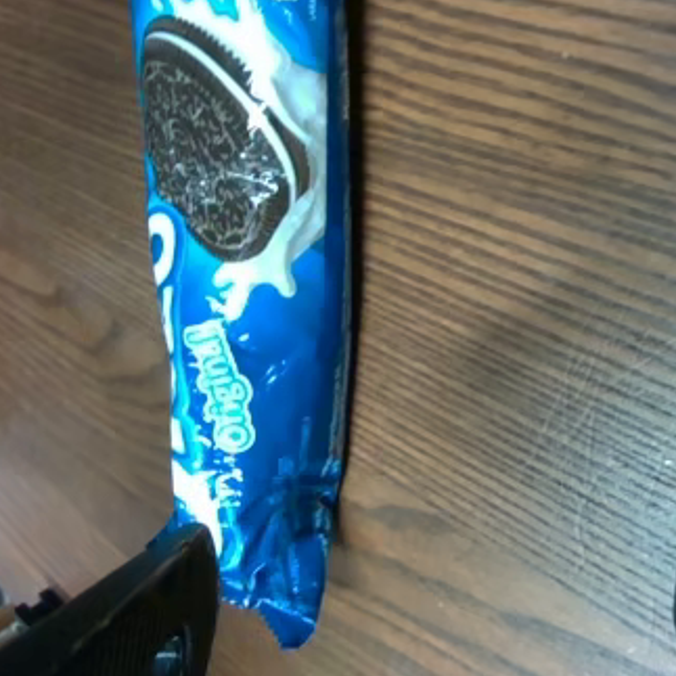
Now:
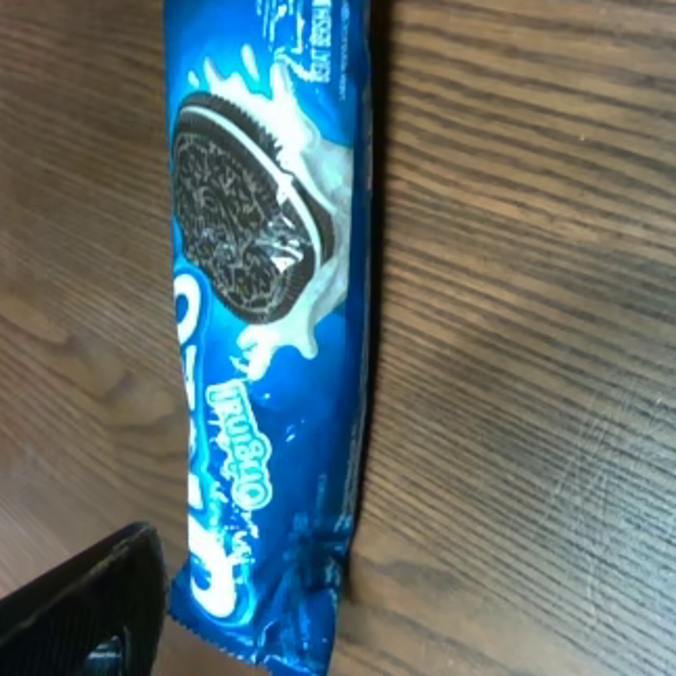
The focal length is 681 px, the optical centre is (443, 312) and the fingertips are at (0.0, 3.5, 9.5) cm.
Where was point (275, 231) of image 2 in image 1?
[247, 163]
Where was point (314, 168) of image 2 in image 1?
[286, 95]
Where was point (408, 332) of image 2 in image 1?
[391, 271]
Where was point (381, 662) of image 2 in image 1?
[373, 605]
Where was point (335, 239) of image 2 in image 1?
[310, 171]
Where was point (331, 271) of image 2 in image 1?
[307, 205]
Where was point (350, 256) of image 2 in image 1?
[327, 189]
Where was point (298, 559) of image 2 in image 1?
[284, 503]
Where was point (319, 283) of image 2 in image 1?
[294, 218]
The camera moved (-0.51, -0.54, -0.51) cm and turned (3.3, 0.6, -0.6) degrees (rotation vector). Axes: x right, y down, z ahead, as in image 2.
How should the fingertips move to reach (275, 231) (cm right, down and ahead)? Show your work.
In image 1: (247, 163)
Lens distortion: small
Without the rotation = (247, 163) rotated by (-3.3, -0.6, 0.6) degrees = (243, 201)
Shift in x = 243 - 275 = -32 px
Pixels from centre = 243 - 443 = -200 px
Depth = (focal length × move right - pixels from centre × move ahead) / shift = (681 × (-0.51) - (-200) × (-0.51)) / (-32) = (-347.31 - 102) / (-32) = -449.31 / (-32) = 14.0 cm
Right of the camera = (x - centre x) × depth / focal length = (275 - 443) × 14.0 / 681 = -3.5 cm
Down from the camera = (y - centre y) × depth / focal length = (231 - 312) × 14.0 / 681 = -1.7 cm
Offset = (right, down, depth) - fingertips = (-3.5, -1.7, 14.0) - (0.0, 3.5, 9.5) = (-3.5, -5.2, 4.5) cm
Is that point where the fingertips would close? no
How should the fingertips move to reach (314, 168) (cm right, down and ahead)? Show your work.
In image 1: (286, 95)
Lens distortion: small
Without the rotation = (286, 95) rotated by (-3.3, -0.6, 0.6) degrees = (283, 135)
Shift in y = 135 - 168 = -33 px
Pixels from centre = 135 - 312 = -177 px
Depth = (focal length × move down - pixels from centre × move ahead) / shift = (681 × (-0.54) - (-177) × (-0.51)) / (-33) = (-367.74 - 90.27) / (-33) = -458.01 / (-33) = 13.9 cm
Right of the camera = (x - centre x) × depth / focal length = (314 - 443) × 13.9 / 681 = -2.6 cm
Down from the camera = (y - centre y) × depth / focal length = (168 - 312) × 13.9 / 681 = -2.9 cm
Offset = (right, down, depth) - fingertips = (-2.6, -2.9, 13.9) - (0.0, 3.5, 9.5) = (-2.6, -6.4, 4.4) cm
Is that point where the fingertips would close? no
